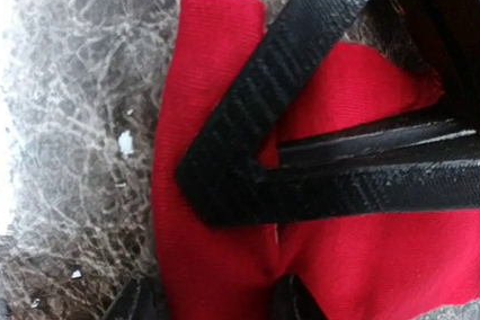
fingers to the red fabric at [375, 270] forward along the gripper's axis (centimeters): 1.3
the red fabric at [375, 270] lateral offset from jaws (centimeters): right: 4.3
